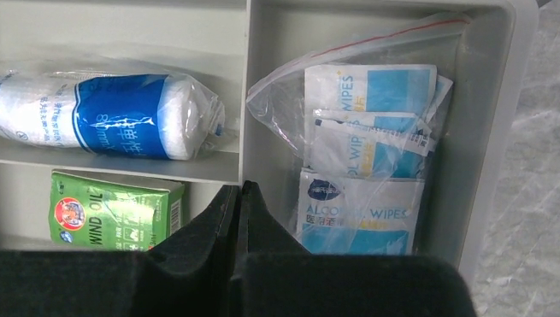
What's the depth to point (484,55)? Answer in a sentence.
Measured from the camera, point (484,55) is 5.2 in away.

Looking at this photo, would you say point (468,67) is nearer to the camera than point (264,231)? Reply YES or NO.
NO

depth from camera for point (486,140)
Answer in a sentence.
Along the camera's viewing axis, point (486,140) is 5.1 in out.

